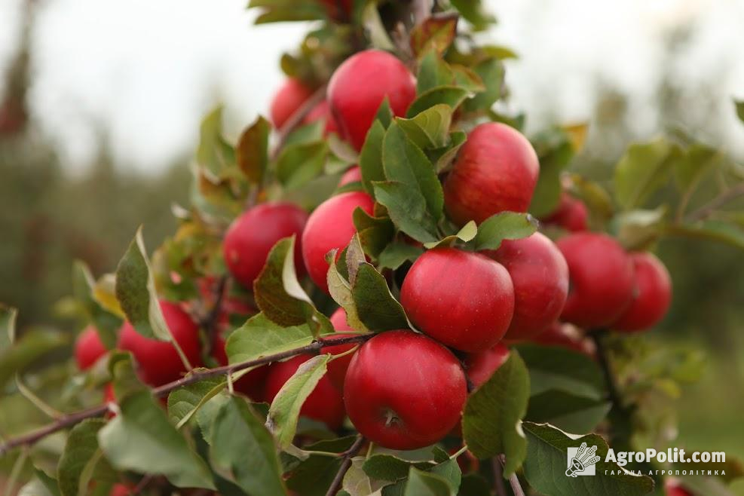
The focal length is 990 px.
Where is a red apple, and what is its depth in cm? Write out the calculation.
Position in the image: (404, 390)
Edges: (347, 378), (464, 402)
Size in pixels = sqrt((464 - 347)^2 + (402 - 378)^2) = 119 px
Actual size ≈ 6.6 cm
Depth = focal length * actual size / size in pixels = 990 * 6.6 / 119 = 54.9 cm
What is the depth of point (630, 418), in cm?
78.1
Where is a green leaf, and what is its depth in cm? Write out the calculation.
Position in the image: (498, 414)
Edges: (489, 457), (512, 350)
Size in pixels = sqrt((512 - 489)^2 + (457 - 350)^2) = 109 px
Actual size ≈ 5.6 cm
Depth = focal length * actual size / size in pixels = 990 * 5.6 / 109 = 50.9 cm
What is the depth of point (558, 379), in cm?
69.8
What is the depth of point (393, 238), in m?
0.603
